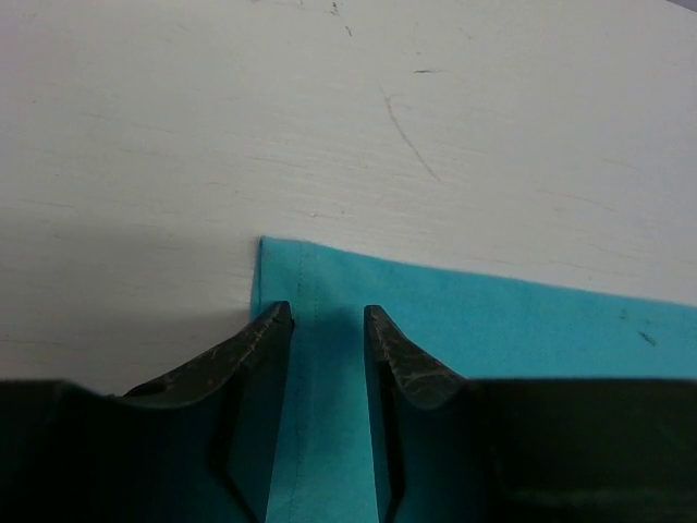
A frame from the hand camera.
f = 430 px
Prompt: What depth would a depth sensor at the camera report for the spot at pixel (340, 173)?
Response: approximately 6.6 in

Prompt: What depth would a depth sensor at the camera report for the spot at pixel (198, 242)?
Response: approximately 5.9 in

Prompt: What depth would a depth sensor at the camera report for the spot at pixel (68, 78)?
Response: approximately 5.6 in

